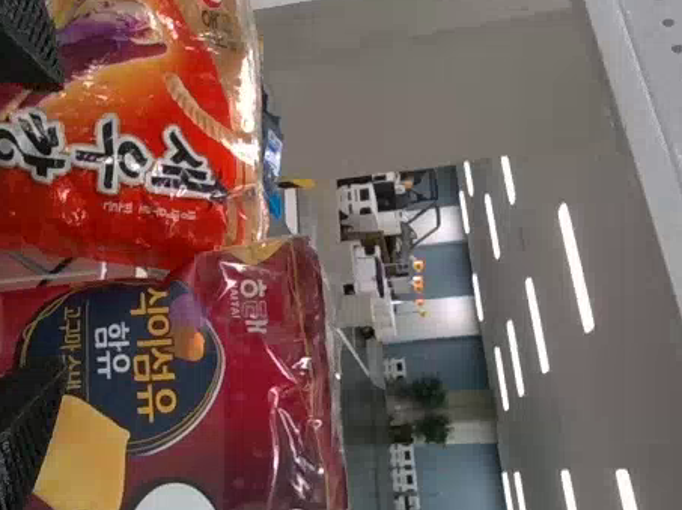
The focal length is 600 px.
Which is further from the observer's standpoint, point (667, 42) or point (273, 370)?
point (667, 42)

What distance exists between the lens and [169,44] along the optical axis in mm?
259

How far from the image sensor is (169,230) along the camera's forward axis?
237 millimetres

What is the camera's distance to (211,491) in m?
0.199

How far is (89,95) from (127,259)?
0.226ft

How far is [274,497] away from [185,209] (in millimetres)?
114

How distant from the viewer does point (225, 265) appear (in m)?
0.236

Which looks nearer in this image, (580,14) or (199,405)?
(199,405)

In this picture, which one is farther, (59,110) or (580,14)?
(580,14)

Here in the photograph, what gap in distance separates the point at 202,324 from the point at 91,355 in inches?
1.58

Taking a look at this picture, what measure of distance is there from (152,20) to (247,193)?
9.3 cm

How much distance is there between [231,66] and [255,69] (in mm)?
20

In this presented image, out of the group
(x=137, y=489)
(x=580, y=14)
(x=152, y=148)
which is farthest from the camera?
(x=580, y=14)

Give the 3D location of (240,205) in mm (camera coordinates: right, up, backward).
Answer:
(-44, 22, -254)

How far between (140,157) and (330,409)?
0.414 ft

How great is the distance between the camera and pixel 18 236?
0.223 m

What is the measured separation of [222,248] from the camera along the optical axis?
0.241 metres

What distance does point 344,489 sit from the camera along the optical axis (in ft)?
0.771

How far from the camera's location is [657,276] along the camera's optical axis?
0.820ft

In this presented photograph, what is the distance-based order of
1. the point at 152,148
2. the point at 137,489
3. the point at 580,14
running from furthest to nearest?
the point at 580,14 → the point at 152,148 → the point at 137,489

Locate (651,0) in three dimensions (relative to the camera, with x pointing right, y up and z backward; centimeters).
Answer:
(14.8, 12.3, -28.9)

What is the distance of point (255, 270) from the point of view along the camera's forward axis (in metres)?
0.238

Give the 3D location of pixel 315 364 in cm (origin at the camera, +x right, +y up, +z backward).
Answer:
(-1.1, -4.3, -23.8)
